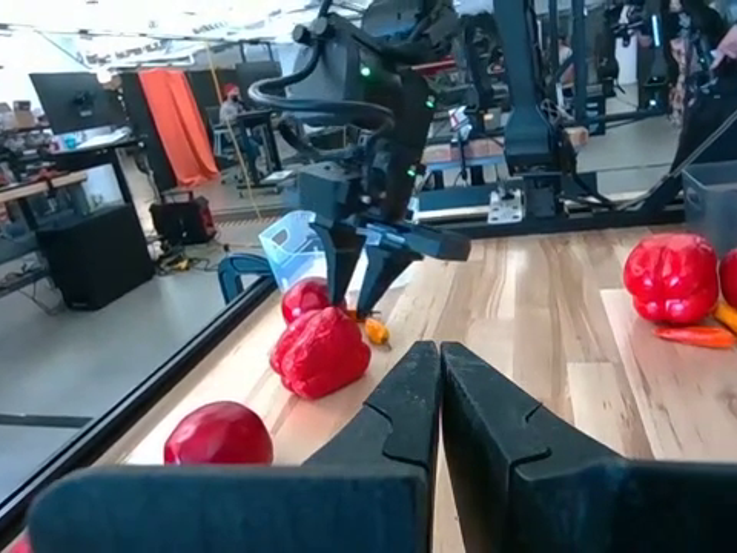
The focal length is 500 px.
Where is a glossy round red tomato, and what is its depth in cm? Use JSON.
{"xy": [306, 298], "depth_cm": 50.1}
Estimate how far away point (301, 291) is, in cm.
50.8
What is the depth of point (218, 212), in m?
4.982
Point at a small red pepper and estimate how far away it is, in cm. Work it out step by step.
Location: (320, 358)
Endpoints: (279, 374), (360, 331)
Size in pixels = √((360 − 279)² + (374 − 331)²) = 92 px
Physical size ≈ 8.0 cm
Depth = focal length × physical size ÷ size in pixels = 500 × 8.0 ÷ 92 = 43.5 cm
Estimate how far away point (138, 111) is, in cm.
412.3
